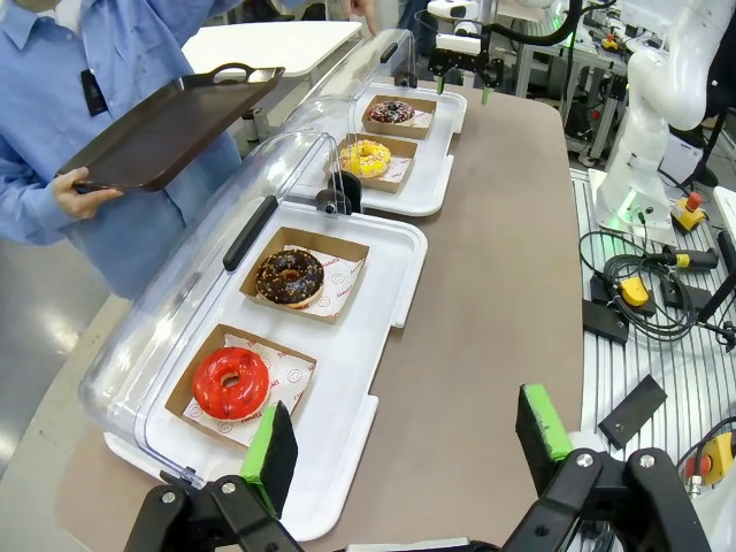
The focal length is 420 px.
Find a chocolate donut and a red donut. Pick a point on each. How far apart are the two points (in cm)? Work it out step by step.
Chocolate donut: at (290, 281), depth ~ 54.0 cm
Red donut: at (231, 378), depth ~ 45.5 cm
Difference across the image ~ 12.6 cm
Depth difference = 54.0 - 45.5 = 8.5 cm
Distance = sqrt(difference across the image**2 + depth difference**2) = sqrt(12.6**2 + 8.5**2) = 15.2 cm
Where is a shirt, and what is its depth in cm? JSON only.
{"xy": [129, 40], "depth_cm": 47.0}
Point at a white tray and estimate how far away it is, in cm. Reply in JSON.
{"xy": [336, 411], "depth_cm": 45.4}
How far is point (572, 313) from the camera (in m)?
0.546
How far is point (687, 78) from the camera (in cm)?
53.5
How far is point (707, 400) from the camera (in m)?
0.581
